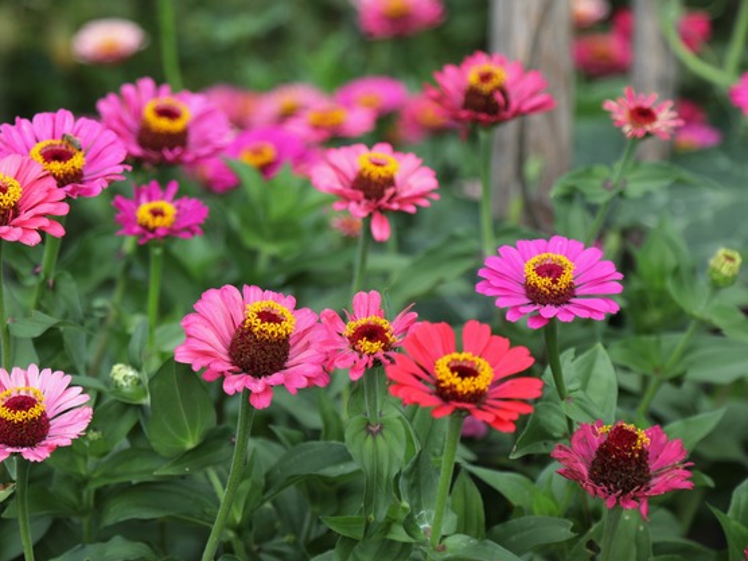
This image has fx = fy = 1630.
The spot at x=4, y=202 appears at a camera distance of 24 in.
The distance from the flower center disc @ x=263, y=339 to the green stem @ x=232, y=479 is 2 in.
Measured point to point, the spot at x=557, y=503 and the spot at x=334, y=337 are 6 in apart.
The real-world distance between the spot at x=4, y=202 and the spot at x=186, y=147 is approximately 6 in.
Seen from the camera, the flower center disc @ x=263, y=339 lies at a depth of 24 in.
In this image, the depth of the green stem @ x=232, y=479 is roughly 24 in.
